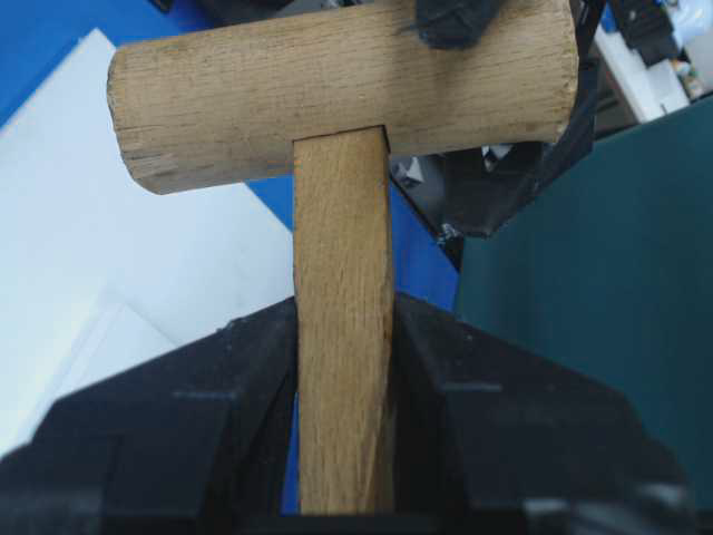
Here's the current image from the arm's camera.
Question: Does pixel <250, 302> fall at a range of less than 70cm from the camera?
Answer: Yes.

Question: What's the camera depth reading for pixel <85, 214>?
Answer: About 36.0cm.

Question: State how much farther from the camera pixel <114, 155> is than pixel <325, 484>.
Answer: About 26.7cm.

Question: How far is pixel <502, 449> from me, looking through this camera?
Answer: About 7.0cm.

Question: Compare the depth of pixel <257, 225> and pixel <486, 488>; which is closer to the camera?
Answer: Pixel <486, 488>.

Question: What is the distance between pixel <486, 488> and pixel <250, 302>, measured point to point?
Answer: About 37.5cm.

